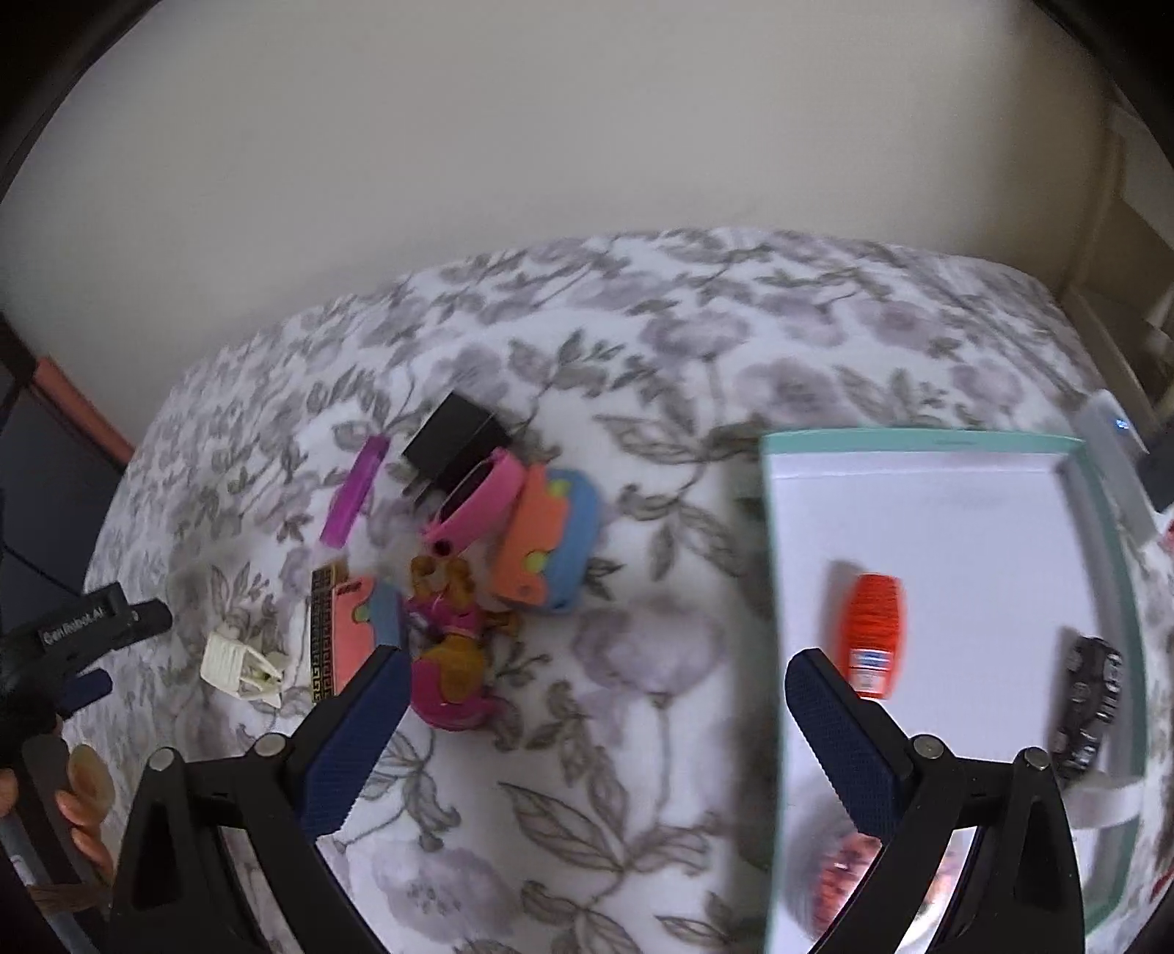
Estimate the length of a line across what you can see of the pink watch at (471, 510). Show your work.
Real size ≈ 6.1 cm
Endpoints: (430, 552), (520, 462)
Apparent size = √((520 − 430)² + (552 − 462)²) = 127 px
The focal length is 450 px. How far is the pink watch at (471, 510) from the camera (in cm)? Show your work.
Distance from the camera = focal length × real size ÷ apparent size = 450 × 6.1 ÷ 127 = 21.6 cm
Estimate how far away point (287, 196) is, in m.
0.324
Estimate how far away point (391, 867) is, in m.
0.157
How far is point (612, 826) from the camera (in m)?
0.157
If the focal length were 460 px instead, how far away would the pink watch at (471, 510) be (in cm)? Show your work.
Distance from the camera = focal length × real size ÷ apparent size = 460 × 6.1 ÷ 127 = 22.1 cm
